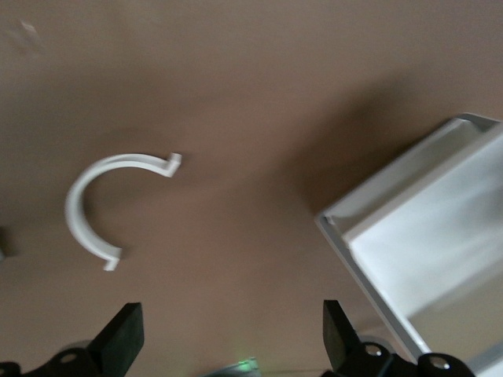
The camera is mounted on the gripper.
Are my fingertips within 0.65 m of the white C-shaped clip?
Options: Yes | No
Yes
